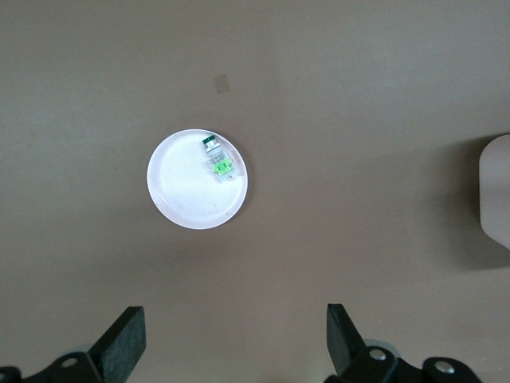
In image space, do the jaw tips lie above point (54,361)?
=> Yes
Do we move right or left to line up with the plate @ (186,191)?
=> Left
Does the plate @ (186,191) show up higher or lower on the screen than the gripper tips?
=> Higher
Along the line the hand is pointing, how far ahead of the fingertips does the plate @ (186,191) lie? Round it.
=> 17 in
